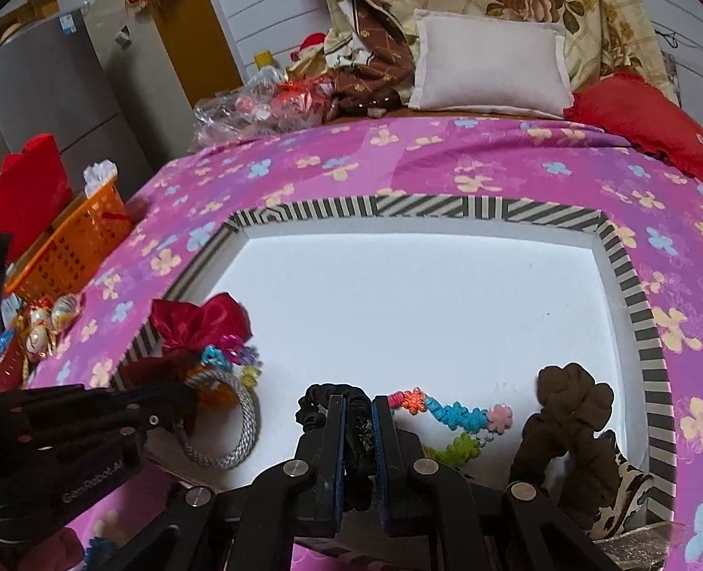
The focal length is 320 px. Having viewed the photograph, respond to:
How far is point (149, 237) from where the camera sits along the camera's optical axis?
45.0 cm

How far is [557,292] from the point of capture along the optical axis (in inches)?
6.99

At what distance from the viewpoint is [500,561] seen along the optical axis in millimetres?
46

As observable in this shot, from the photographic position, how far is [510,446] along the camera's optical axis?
0.401 feet

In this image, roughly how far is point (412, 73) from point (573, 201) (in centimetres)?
63.8

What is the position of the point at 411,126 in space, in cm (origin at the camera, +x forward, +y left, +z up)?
(45.5, -9.4, 25.8)

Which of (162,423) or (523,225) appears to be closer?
(162,423)

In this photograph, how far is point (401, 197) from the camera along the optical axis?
0.235m

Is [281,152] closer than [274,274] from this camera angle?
No

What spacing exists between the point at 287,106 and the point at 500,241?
2.440 feet

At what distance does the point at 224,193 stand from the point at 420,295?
39.1 centimetres

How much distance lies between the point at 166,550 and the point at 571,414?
0.155m

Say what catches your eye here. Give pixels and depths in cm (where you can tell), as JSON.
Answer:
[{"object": "orange basket", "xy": [72, 249]}, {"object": "black scrunchie", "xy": [317, 402], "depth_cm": 14.3}, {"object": "grey woven bracelet", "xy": [241, 423]}, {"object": "beaded flower bracelet", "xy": [455, 416]}, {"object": "brown scrunchie", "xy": [568, 413], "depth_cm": 10.8}, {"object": "red bow", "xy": [196, 320], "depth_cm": 21.5}]

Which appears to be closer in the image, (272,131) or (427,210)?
(427,210)

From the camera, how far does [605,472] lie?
7.4 centimetres

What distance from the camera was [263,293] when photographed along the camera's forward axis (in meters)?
0.247

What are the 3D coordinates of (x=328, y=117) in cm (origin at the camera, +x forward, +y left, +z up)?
(75.8, 6.1, 45.0)

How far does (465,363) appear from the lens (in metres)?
0.162
